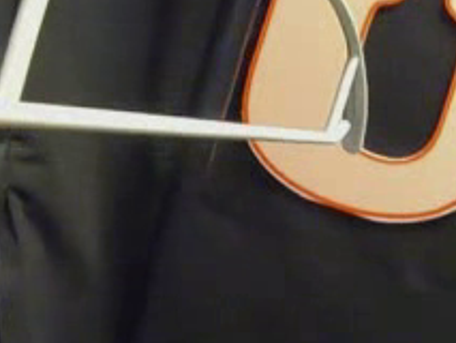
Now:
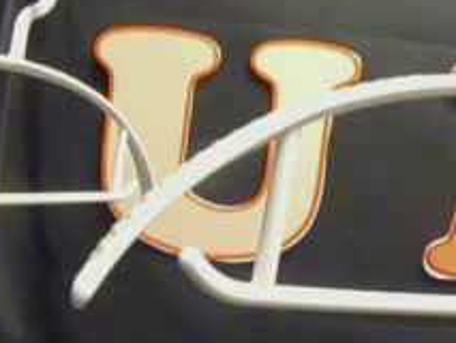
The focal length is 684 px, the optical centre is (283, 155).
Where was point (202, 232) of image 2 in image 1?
[350, 183]
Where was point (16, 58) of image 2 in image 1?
out of view
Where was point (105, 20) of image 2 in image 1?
out of view
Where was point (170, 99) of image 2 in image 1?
[343, 26]
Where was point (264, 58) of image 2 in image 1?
out of view
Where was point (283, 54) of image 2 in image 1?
out of view
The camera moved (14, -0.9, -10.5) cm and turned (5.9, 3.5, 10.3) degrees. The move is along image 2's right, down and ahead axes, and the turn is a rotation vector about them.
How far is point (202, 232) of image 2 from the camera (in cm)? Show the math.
Same point in image 1: (350, 183)
Lens distortion: too large to triangulate
Depth by eye ≈ 84.9 cm
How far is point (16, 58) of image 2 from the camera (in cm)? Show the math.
Same point in image 1: out of view, so can't triangulate
Depth by eye ≈ 42.4 cm
